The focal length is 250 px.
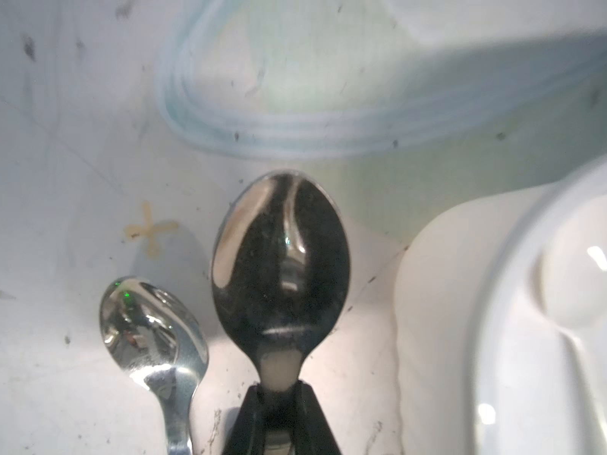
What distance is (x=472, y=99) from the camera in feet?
0.41

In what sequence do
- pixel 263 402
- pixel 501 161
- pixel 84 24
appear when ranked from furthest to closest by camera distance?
pixel 501 161
pixel 84 24
pixel 263 402

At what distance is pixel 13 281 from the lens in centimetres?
10.3

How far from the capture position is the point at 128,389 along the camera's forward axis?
112 millimetres

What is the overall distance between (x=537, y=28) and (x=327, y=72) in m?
0.09

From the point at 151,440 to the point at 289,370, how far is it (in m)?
0.09

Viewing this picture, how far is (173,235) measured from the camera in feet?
0.36

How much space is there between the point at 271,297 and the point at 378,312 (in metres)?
0.06

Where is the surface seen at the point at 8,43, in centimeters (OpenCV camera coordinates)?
(-12.1, -7.1, 9.7)

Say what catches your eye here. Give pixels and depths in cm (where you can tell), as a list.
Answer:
- storage box (435, 316)
- smaller silver spoon (151, 326): 9.4 cm

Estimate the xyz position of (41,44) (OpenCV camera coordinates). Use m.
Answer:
(-0.108, -0.071, 0.099)

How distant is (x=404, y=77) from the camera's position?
0.12 metres

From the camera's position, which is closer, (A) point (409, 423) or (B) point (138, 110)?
(B) point (138, 110)

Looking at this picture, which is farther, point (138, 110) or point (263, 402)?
point (138, 110)

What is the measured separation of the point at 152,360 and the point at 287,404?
0.190 feet

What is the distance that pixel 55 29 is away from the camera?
0.327ft

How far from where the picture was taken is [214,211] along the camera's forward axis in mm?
113

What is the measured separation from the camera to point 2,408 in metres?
0.10
